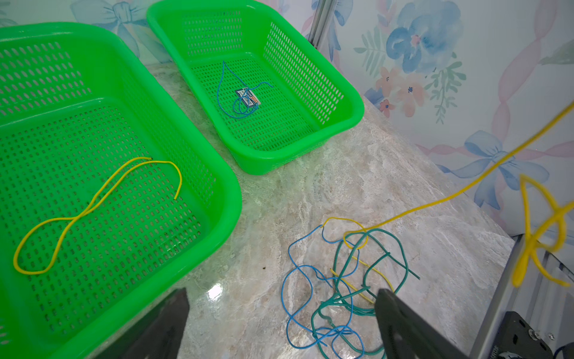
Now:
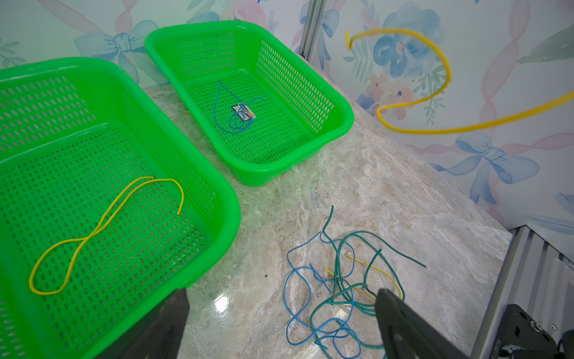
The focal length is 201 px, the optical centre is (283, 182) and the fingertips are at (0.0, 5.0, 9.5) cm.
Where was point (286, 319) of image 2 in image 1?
[282, 313]
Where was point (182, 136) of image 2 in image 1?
[184, 116]
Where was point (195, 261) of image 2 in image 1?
[192, 249]
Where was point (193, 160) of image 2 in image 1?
[194, 142]
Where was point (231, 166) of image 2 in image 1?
[233, 152]
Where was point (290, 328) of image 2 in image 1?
[287, 323]
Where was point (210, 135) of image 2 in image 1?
[212, 118]
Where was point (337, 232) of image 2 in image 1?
[339, 228]
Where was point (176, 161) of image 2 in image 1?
[175, 143]
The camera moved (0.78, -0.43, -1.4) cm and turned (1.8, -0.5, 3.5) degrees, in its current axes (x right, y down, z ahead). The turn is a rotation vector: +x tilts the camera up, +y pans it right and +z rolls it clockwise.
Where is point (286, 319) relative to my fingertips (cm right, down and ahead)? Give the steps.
Same point in image 1: (282, 313)
Lens distortion: small
Without the rotation = (282, 313) rotated by (-1.8, 0.5, -3.5) degrees = (292, 322)
Parallax in x = 292 − 286 = 6 px, too small to triangulate
Depth by eye ≈ 26.5 cm
Right of the camera ≈ 0.4 cm
Down from the camera ≈ 16.9 cm
From the fingertips = (right, down, depth) − fingertips = (0.4, 16.9, 26.5) − (0.0, 5.0, 9.5) = (0.4, 11.9, 17.0) cm
If I closed now, would that point be between the fingertips? no
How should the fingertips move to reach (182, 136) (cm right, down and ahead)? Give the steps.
Same point in image 1: (184, 116)
Lens distortion: small
Without the rotation = (184, 116) rotated by (-1.8, 0.5, -3.5) degrees = (183, 129)
Parallax in y = 129 − 136 = -7 px, too small to triangulate
Depth by eye ≈ 26.4 cm
Right of the camera ≈ -13.2 cm
Down from the camera ≈ -5.7 cm
From the fingertips = (right, down, depth) − fingertips = (-13.2, -5.7, 26.4) − (0.0, 5.0, 9.5) = (-13.2, -10.7, 16.9) cm
If I closed now, would that point be between the fingertips? no
